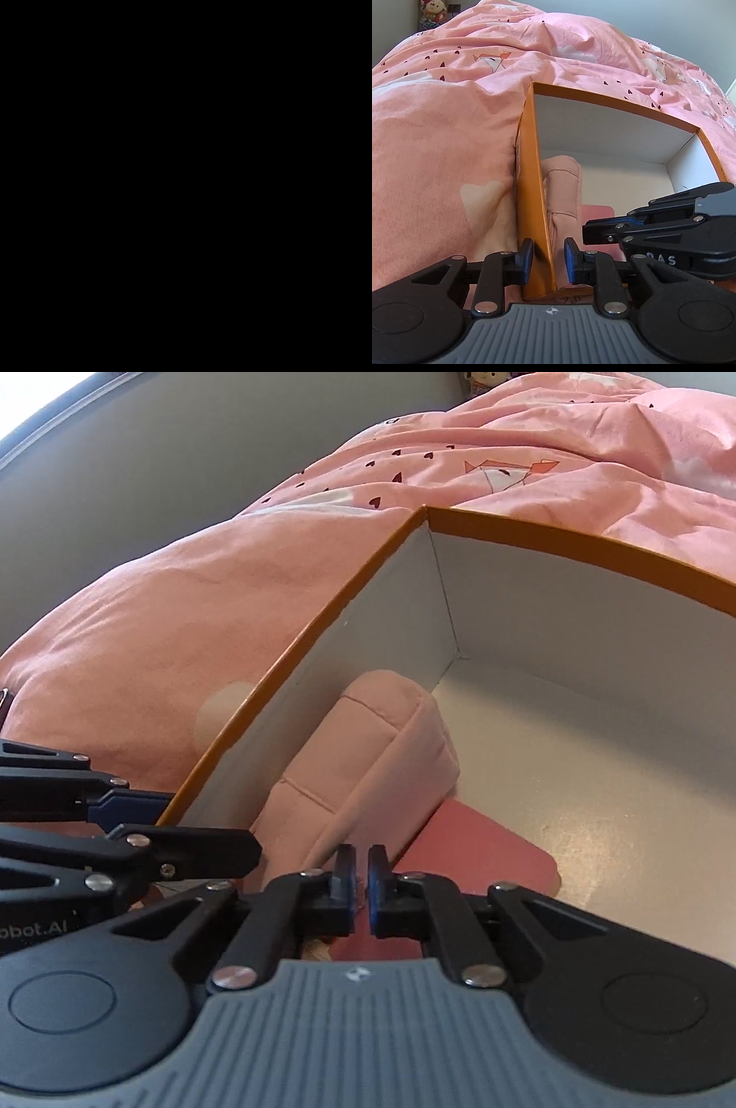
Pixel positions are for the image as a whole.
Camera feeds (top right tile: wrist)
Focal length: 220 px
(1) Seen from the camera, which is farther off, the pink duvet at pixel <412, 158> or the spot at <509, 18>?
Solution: The spot at <509, 18>.
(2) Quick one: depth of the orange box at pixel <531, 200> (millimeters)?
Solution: Roughly 175 mm.
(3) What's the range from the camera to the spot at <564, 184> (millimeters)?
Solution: Roughly 191 mm.
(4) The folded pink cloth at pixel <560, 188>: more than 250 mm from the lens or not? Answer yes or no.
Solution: No.
